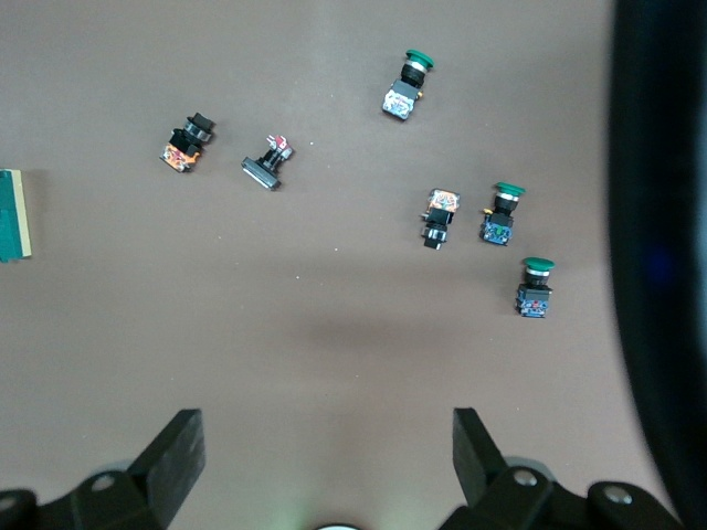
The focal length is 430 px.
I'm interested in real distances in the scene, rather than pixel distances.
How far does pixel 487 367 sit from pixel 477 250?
0.570ft

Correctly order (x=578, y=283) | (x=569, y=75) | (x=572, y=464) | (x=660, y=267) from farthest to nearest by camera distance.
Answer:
(x=572, y=464) → (x=578, y=283) → (x=569, y=75) → (x=660, y=267)

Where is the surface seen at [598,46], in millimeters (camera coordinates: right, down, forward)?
(303, -276, 530)

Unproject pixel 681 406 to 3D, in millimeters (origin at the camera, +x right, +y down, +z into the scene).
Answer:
(196, 85, 256)

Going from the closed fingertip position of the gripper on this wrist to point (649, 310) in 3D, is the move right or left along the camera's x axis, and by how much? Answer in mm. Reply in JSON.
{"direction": "right", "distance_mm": 197}

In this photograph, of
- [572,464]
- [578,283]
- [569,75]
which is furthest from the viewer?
[572,464]

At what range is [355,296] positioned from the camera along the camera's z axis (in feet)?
1.98

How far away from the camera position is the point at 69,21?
0.54m

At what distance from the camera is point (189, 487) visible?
5.51 inches

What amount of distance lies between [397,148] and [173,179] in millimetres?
305

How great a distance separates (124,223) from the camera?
59.5 cm

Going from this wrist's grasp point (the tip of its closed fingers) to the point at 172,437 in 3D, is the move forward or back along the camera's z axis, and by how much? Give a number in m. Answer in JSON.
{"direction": "back", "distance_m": 0.034}

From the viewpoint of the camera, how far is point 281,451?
658 millimetres

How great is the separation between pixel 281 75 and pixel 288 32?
2.08 inches

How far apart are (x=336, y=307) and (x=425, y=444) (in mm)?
254

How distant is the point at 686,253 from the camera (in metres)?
0.25

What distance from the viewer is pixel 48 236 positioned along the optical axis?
23.68 inches

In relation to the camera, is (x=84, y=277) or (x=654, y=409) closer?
(x=654, y=409)

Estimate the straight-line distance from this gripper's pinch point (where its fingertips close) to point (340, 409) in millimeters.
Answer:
501

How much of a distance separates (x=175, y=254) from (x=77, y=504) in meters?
0.54

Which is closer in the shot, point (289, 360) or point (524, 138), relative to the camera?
point (524, 138)

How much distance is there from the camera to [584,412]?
629 mm

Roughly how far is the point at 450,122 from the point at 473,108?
3.4 cm

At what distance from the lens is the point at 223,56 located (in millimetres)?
547

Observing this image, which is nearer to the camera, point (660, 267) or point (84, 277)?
point (660, 267)

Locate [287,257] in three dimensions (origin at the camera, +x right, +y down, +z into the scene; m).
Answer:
(-0.095, -0.013, 0.597)

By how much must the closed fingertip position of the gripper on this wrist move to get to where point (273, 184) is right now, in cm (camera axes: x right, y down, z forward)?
(-9.7, -16.6, 39.0)
